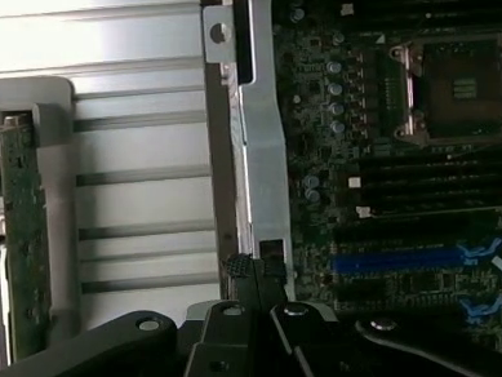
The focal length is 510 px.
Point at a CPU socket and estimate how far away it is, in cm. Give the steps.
Pixel: (463, 80)
Edge pixels: (456, 35), (462, 142)
Size in the image = sqrt((462 - 456)^2 + (142 - 35)^2) = 107 px
Actual size ≈ 7.5 cm
Distance from the camera = focal length * actual size / size in the image = 510 * 7.5 / 107 = 35.7 cm
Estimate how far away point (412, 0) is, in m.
0.35
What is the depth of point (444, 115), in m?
0.35
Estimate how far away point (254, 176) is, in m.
0.20
